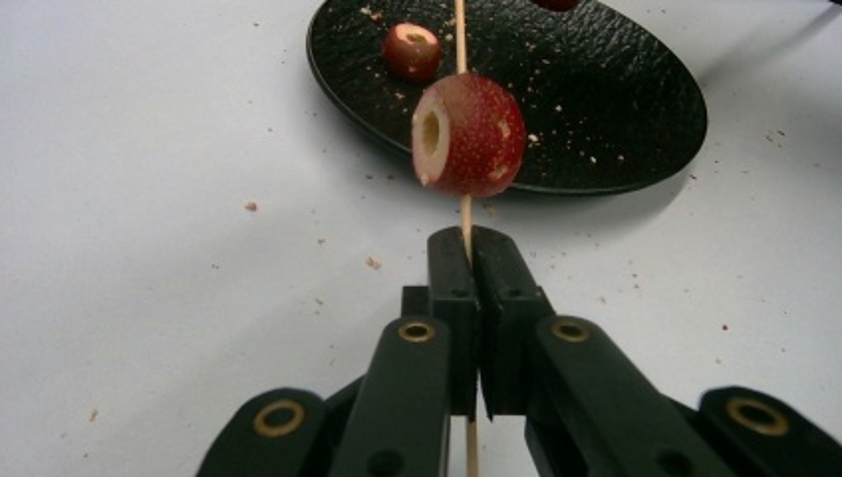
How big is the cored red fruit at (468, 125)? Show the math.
True span ≈ 2.3 cm
Edge pixels: (468, 74), (468, 193)
Apparent span = 193 - 74 = 119 px
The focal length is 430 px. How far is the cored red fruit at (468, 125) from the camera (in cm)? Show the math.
Depth = focal length * true span / apparent span = 430 * 2.3 / 119 = 8.3 cm
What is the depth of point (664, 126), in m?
0.215
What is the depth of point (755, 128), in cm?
25.6
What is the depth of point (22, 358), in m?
0.125
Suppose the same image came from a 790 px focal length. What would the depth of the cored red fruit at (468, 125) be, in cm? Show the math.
Depth = focal length * true span / apparent span = 790 * 2.3 / 119 = 15.3 cm
